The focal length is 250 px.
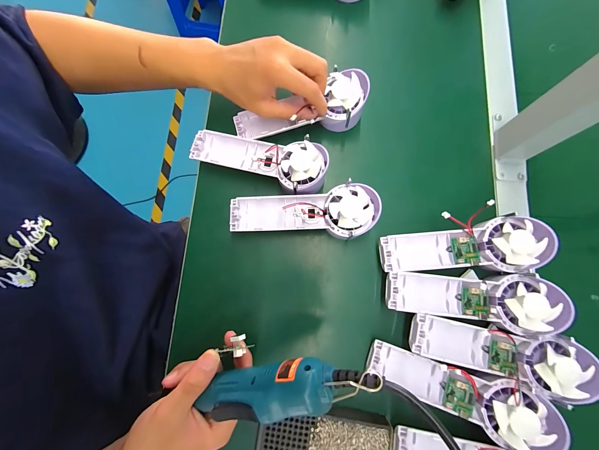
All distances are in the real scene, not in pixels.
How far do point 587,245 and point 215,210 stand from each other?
85.6 cm

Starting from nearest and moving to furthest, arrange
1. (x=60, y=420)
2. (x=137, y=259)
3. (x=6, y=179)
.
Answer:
(x=6, y=179), (x=60, y=420), (x=137, y=259)

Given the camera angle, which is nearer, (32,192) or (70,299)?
(32,192)

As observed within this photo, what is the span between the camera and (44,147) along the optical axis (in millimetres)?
241

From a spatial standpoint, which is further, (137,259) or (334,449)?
(137,259)

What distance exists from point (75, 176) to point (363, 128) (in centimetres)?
34.7

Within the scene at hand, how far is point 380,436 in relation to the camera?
0.859 ft

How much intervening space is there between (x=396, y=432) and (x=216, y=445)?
179mm

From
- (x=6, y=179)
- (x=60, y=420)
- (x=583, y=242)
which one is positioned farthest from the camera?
(x=583, y=242)

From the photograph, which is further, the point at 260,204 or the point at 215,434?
the point at 260,204

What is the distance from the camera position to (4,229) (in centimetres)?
20.8

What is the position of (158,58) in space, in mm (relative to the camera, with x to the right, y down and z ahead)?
(-158, -185, 282)

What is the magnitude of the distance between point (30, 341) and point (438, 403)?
39.6cm

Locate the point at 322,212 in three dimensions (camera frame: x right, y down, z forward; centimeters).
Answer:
(2.9, -1.6, 31.3)

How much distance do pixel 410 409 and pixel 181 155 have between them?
3.902 feet

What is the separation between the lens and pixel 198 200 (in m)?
0.342

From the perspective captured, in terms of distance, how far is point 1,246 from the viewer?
0.210 metres

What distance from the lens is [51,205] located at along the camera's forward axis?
241 millimetres

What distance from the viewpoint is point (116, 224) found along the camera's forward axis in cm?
30.9

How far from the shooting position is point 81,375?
25.8 cm

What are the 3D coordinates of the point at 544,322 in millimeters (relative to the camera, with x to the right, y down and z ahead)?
(247, 99, 255)

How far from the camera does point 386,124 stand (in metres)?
0.363

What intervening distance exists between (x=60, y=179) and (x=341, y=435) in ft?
1.264
